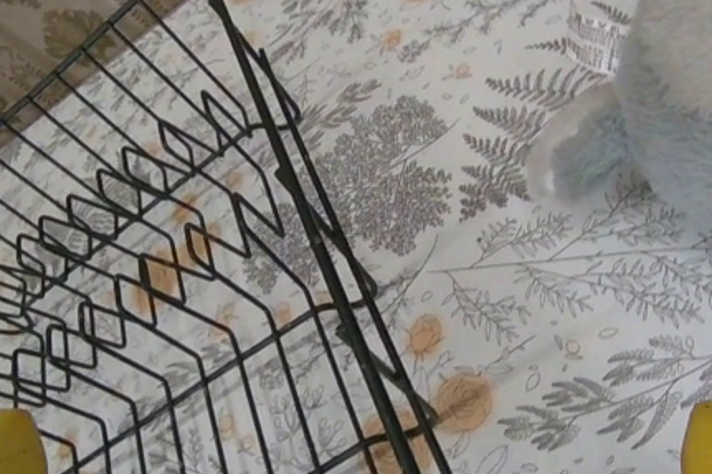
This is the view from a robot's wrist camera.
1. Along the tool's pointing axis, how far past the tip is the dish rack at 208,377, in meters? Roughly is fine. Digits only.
0.23
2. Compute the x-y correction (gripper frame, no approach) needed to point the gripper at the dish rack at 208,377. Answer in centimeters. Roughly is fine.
left: 9, down: 19
